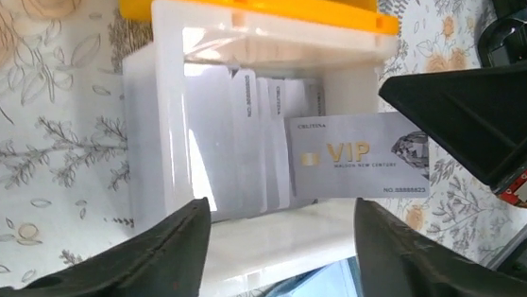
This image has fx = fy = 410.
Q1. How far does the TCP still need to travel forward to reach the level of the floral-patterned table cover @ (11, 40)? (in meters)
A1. 0.078

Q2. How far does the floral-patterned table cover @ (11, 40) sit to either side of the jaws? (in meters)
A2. 0.126 to the left

